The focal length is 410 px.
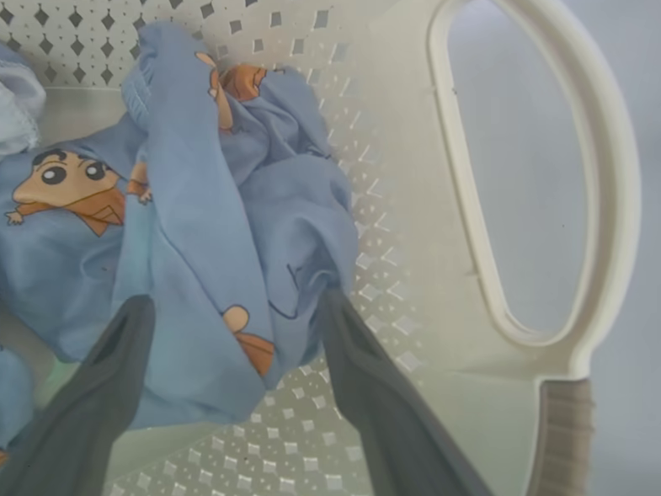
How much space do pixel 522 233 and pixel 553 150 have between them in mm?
103

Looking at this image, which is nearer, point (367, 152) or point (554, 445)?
point (554, 445)

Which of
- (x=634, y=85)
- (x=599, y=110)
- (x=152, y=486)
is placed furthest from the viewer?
(x=634, y=85)

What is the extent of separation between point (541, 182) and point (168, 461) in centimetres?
38.8

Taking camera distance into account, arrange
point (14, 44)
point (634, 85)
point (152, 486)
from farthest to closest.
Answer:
point (634, 85) > point (152, 486) > point (14, 44)

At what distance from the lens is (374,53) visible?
0.149 metres

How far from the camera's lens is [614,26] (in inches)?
21.26

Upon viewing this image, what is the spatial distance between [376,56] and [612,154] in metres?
0.078

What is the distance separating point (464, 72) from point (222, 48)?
0.912ft

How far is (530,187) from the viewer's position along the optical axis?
0.409 m

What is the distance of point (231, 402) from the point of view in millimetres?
134

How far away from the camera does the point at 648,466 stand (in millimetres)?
409

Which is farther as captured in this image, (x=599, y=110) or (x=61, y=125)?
(x=61, y=125)

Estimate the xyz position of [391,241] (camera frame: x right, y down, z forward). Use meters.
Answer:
(0.022, -0.002, 0.161)

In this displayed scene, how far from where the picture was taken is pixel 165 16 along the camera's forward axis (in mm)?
154

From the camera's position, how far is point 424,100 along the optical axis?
142 mm

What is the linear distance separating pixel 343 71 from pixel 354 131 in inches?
0.88

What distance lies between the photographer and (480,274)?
0.456 ft

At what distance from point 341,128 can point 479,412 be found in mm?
112

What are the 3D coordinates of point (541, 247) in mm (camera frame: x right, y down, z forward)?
(182, 0, 401)

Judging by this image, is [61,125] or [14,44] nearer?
[14,44]

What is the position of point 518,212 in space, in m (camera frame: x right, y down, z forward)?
(0.160, -0.030, 0.394)

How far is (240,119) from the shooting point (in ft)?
0.537
